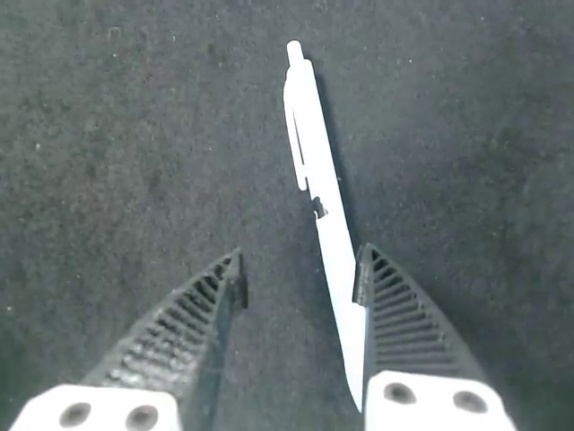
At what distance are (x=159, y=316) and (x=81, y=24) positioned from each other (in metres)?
0.148

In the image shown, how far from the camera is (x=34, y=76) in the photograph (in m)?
0.176

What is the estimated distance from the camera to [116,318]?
0.157m

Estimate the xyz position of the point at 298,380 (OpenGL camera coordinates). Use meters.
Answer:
(0.001, -0.060, -0.149)

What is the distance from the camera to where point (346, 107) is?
163mm

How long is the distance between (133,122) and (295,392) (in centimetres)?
12.5

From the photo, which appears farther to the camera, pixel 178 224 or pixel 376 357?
pixel 178 224

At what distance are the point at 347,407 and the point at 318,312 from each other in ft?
0.113

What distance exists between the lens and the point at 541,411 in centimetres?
14.2

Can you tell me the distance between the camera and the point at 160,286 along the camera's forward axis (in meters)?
0.158

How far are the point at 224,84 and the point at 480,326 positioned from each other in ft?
0.448

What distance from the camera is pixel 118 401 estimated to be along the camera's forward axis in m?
0.074

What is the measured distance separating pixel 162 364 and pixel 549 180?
0.148 m

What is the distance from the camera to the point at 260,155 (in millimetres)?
163

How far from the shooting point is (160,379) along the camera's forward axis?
0.082 meters

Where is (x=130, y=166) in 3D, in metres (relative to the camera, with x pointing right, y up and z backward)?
(-0.067, 0.020, -0.166)

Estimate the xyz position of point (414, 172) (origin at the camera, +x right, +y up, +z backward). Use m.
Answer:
(0.047, 0.017, -0.157)

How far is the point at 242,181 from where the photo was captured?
0.162 m

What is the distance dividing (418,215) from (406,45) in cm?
7.0

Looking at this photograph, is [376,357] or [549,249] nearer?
[376,357]
